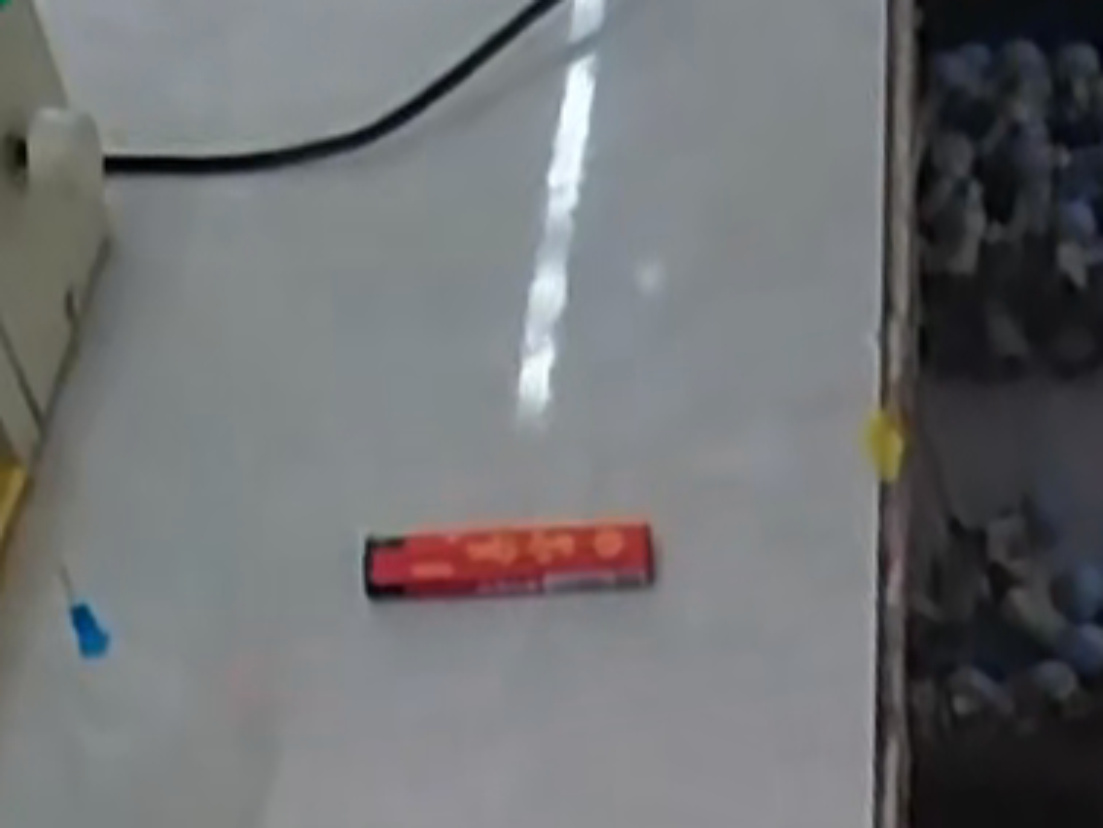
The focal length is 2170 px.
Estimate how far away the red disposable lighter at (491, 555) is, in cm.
59.9
